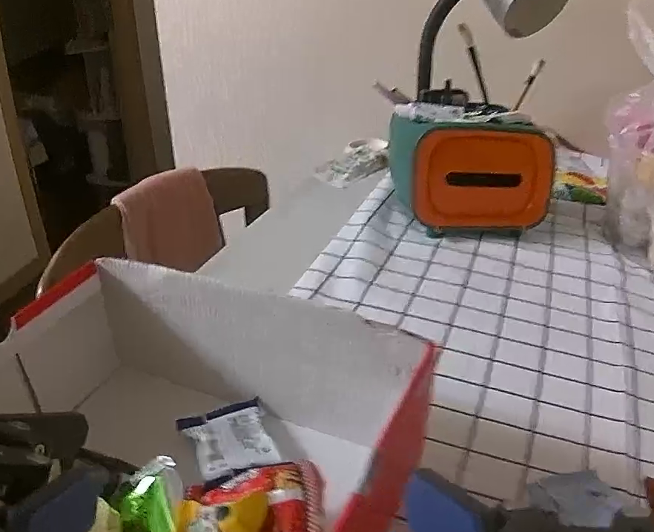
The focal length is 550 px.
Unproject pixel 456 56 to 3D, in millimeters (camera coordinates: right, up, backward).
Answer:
(253, 405, -988)

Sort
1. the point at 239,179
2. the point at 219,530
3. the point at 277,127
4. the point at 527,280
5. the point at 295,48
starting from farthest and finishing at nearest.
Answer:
the point at 277,127 > the point at 295,48 > the point at 239,179 > the point at 527,280 > the point at 219,530

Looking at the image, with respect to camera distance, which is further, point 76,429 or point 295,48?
point 295,48

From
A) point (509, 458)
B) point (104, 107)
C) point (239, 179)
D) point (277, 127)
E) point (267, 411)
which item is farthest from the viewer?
point (104, 107)

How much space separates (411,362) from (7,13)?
3.073 metres

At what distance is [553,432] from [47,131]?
344.5 centimetres

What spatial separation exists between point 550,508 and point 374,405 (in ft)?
0.473

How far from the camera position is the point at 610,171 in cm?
67.3

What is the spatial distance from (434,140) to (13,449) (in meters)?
0.562

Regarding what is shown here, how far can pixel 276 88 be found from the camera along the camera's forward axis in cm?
113.8

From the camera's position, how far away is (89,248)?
0.663m

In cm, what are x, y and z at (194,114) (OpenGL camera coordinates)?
(-29.9, 36.1, -123.7)

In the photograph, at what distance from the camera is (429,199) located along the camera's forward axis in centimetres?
65.2

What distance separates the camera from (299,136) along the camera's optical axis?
3.845 ft

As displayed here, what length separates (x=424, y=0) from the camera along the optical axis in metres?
0.952

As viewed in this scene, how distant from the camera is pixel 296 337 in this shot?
0.371m

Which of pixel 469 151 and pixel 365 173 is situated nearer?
pixel 469 151

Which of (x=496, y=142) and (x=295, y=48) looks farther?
(x=295, y=48)

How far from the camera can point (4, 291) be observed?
1917 mm

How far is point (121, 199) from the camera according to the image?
721 millimetres

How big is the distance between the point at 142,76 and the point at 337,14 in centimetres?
185.2

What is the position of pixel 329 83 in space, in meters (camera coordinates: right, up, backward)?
(0.012, 0.375, -1.092)

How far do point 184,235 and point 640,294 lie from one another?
0.619 meters
